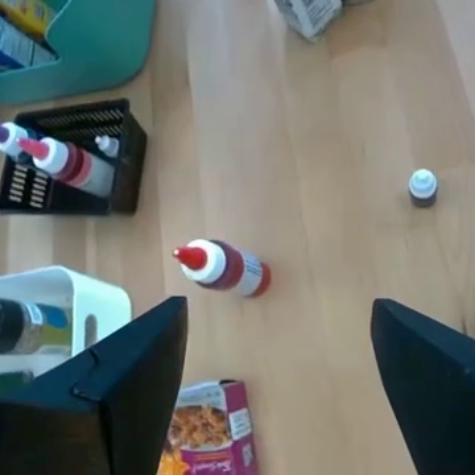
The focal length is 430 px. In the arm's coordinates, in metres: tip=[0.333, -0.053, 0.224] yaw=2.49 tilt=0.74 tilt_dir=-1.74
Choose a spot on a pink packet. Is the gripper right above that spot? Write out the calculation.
Pink packet: pixel (207, 422)
Going straight down, the gripper lands at: (376, 351)
Gap right in the picture ≈ -0.119 m
Gap up in the picture ≈ -0.050 m
Picture right, in the arm's axes = (cos(yaw), sin(yaw)) = (cos(2.49), sin(2.49)) = (-0.795, 0.606)
Picture up, in the arm's axes = (-sin(yaw), cos(yaw)) = (-0.606, -0.795)
Move = gap right · picture right + gap up · picture up = -0.119 · (-0.795, 0.606) + (-0.050) · (-0.606, -0.795) = (0.125, -0.032) m
Target = tip + move = (0.333, -0.053) + (0.125, -0.032) = (0.458, -0.085) m
Length of the move = √(0.125² + (-0.032)²) = 0.129 m
Lined up (within 0.02 m)? 0.129 ≥ 0.02, so no
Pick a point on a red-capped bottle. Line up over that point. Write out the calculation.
Red-capped bottle: pixel (224, 268)
Going straight down, the gripper lands at: (376, 351)
Gap right in the picture ≈ -0.084 m
Gap up in the picture ≈ 0.053 m
Picture right, in the arm's axes = (cos(yaw), sin(yaw)) = (cos(2.49), sin(2.49)) = (-0.795, 0.606)
Picture up, in the arm's axes = (-sin(yaw), cos(yaw)) = (-0.606, -0.795)
Move = gap right · picture right + gap up · picture up = -0.084 · (-0.795, 0.606) + 0.053 · (-0.606, -0.795) = (0.035, -0.093) m
Target = tip + move = (0.333, -0.053) + (0.035, -0.093) = (0.368, -0.146) m
Length of the move = √(0.035² + (-0.093)²) = 0.099 m
Already lined up (within 0.02 m)? 0.099 ≥ 0.02, so no
